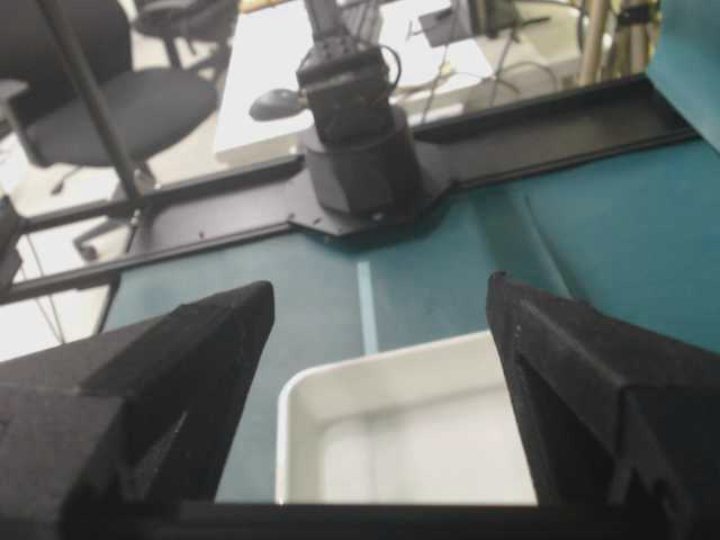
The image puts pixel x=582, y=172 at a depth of 33.0 inches.
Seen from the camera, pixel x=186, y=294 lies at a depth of 31.9 inches.
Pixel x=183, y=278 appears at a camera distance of 32.9 inches.
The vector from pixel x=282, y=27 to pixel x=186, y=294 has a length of 56.7 inches.
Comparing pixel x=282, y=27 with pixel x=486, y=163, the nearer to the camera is pixel x=486, y=163.
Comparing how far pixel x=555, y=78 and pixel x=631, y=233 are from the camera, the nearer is pixel x=631, y=233.
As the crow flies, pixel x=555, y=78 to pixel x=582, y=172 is 25.0 inches.
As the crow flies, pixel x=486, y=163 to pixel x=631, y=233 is 9.5 inches.
